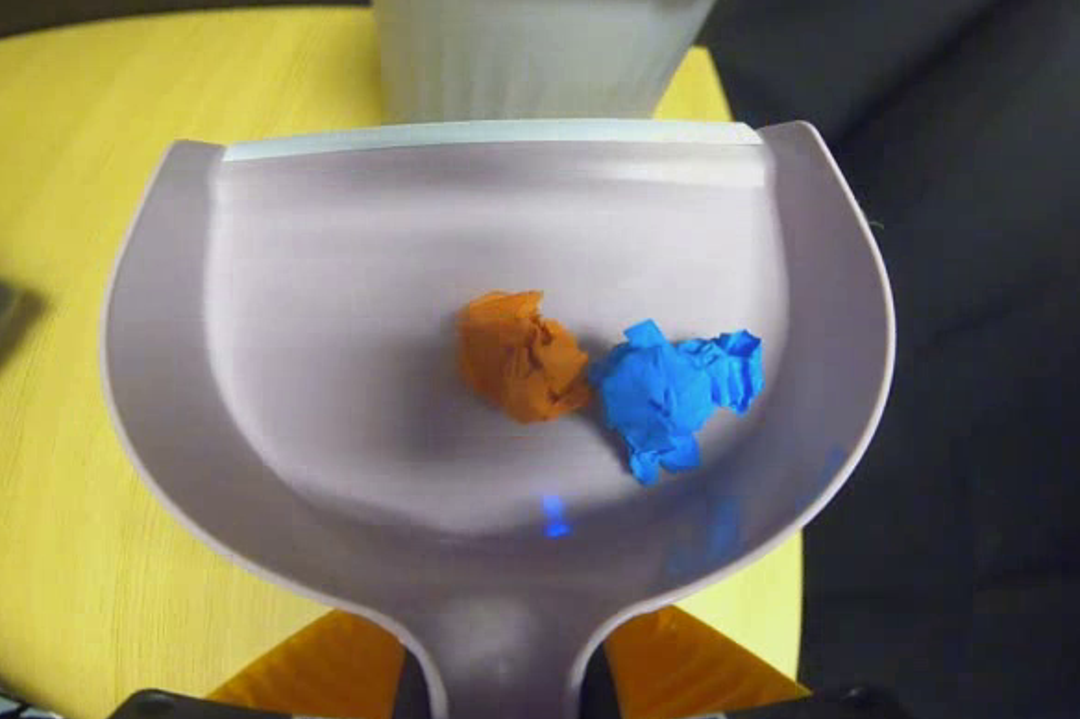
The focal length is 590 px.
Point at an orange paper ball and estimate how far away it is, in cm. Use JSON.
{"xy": [518, 353], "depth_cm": 15.7}
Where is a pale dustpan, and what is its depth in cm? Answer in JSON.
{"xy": [352, 377], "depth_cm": 16.0}
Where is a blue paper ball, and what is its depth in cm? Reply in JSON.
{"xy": [672, 392], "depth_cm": 14.5}
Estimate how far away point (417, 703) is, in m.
0.080
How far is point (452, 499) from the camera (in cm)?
14.8
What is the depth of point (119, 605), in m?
0.257
